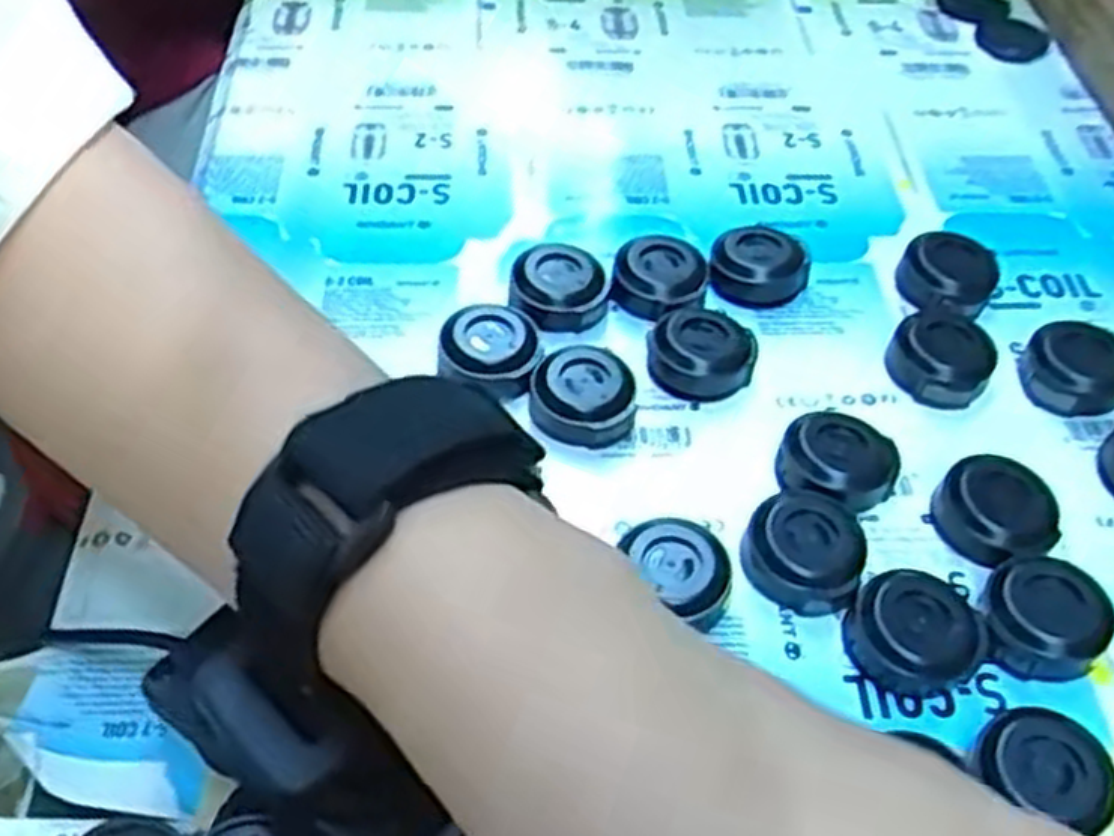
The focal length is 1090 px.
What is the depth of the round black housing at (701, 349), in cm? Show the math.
Edge pixels: (646, 355), (757, 355)
Physical size ~ 3.3 cm
Apparent size = 757 - 646 = 111 px
Distance = focal length * physical size / apparent size = 1090 * 3.3 / 111 = 32.4 cm
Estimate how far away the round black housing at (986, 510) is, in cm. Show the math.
Edge pixels: (929, 510), (1059, 510)
Physical size ~ 3.4 cm
Apparent size = 1059 - 929 = 130 px
Distance = focal length * physical size / apparent size = 1090 * 3.4 / 130 = 28.5 cm
